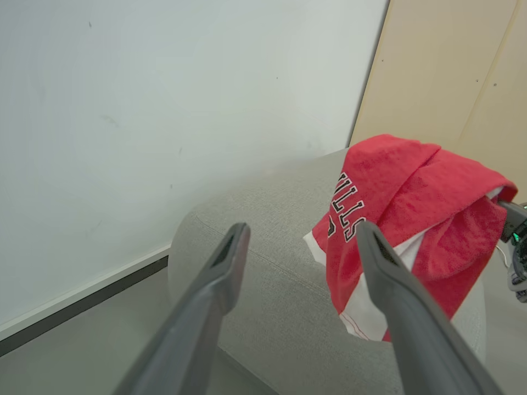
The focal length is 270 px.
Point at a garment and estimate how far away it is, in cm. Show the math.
Pixel: (414, 188)
Edges: (329, 204), (476, 279)
Apparent size = sqrt((476 - 329)**2 + (279 - 204)**2) = 165 px
True size ~ 11.9 cm
Depth = focal length * true size / apparent size = 270 * 11.9 / 165 = 19.5 cm
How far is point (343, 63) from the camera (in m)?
1.249
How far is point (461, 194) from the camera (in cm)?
17.6
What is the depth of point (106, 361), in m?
0.529
